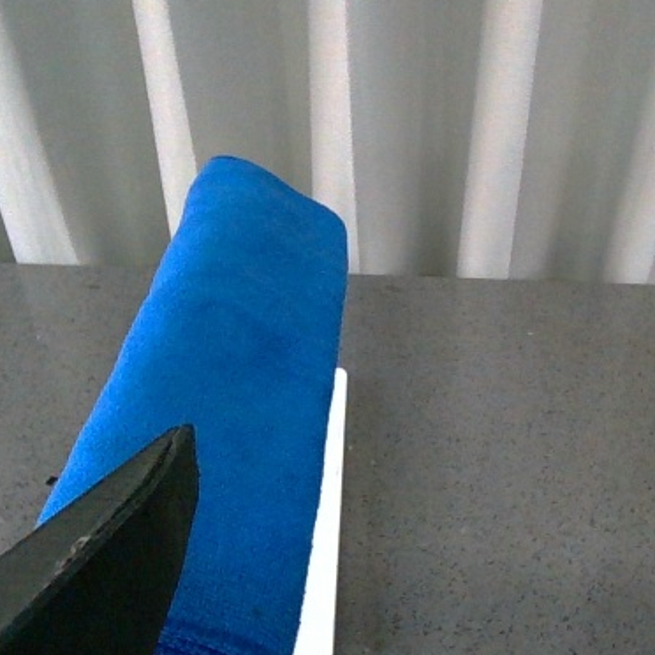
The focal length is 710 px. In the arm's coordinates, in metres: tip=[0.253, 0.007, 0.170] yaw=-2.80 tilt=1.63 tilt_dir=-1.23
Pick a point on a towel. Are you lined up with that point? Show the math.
Towel: pixel (229, 402)
Going straight down, the gripper lands: below the image
Offset right in the image: about -0.080 m
Offset up in the image: about 0.155 m
Image right, in the arm's axes = (cos(yaw), sin(yaw)) = (cos(-2.80), sin(-2.80)) = (-0.942, -0.335)
Image up, in the arm's axes = (-sin(yaw), cos(yaw)) = (0.335, -0.942)
Move = offset right * image right + offset up * image up = -0.080 * (-0.942, -0.335) + 0.155 * (0.335, -0.942) = (0.127, -0.119) m
New position = tip + move = (0.253, 0.007) + (0.127, -0.119) = (0.380, -0.112) m
Distance to move = sqrt(0.127^2 + (-0.119)^2) = 0.174 m
Lined up (within 0.02 m)? 0.174 >= 0.02, so no
